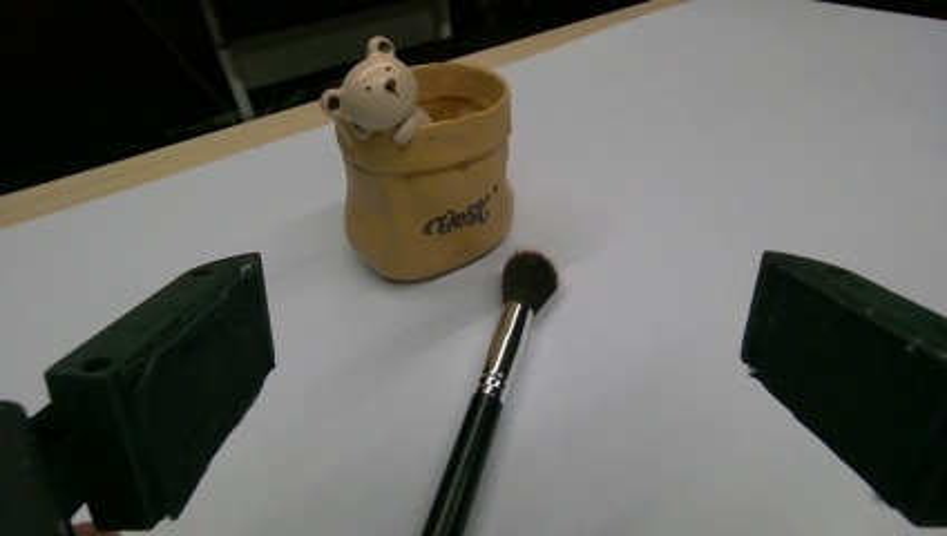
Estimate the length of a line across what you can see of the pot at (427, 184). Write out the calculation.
Physical span ≈ 7.1 cm
Opposite edges: (343, 159), (509, 156)
Apparent span = √((509 - 343)² + (159 - 156)²) = 166 px
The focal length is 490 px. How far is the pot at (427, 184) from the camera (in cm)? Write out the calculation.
Depth = focal length · physical span / apparent span = 490 · 7.1 / 166 = 21.0 cm
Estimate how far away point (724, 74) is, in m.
0.39
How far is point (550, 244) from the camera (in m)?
0.24
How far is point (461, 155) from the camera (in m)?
0.20
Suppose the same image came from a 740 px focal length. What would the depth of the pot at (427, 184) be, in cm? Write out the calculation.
Depth = focal length · physical span / apparent span = 740 · 7.1 / 166 = 31.7 cm
